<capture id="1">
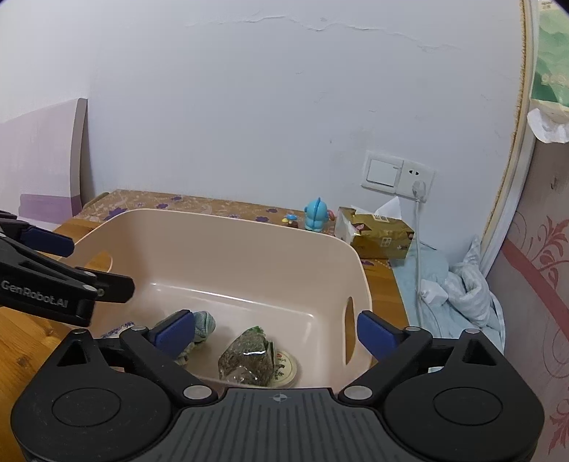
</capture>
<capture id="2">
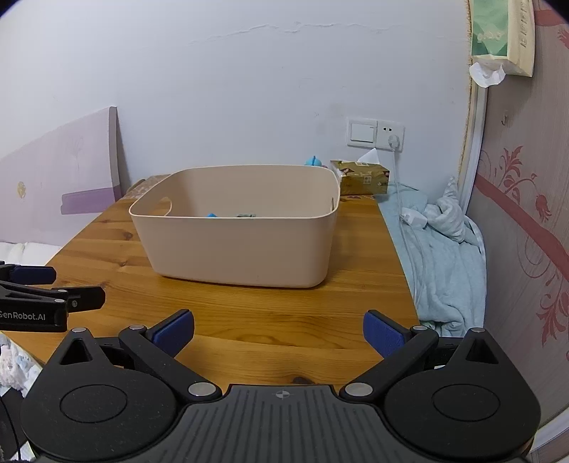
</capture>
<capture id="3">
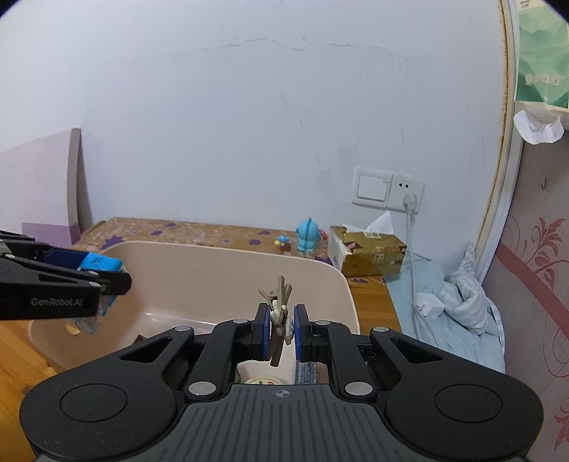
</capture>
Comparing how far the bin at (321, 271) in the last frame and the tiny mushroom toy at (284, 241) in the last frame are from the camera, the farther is the tiny mushroom toy.
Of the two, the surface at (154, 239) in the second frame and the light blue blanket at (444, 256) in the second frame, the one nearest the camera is the surface at (154, 239) in the second frame.
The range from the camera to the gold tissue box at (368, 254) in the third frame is 46.4 cm.
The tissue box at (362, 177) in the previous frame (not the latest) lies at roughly 60.7 cm from the camera.
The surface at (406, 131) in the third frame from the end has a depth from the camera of 54.9 cm.
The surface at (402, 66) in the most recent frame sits 44.1 cm from the camera.
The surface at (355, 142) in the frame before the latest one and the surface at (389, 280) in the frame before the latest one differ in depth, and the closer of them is the surface at (389, 280) in the frame before the latest one.
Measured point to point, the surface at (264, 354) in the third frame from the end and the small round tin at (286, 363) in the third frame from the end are 3.6 cm apart.
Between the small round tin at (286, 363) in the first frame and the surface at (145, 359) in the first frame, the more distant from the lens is the small round tin at (286, 363) in the first frame.
